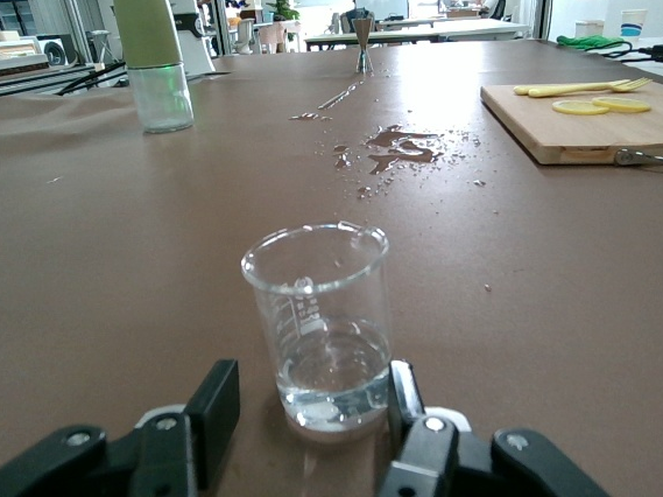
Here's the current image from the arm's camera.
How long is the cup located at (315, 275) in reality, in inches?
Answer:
I'd put the cup located at (315, 275) at 3.1 inches.
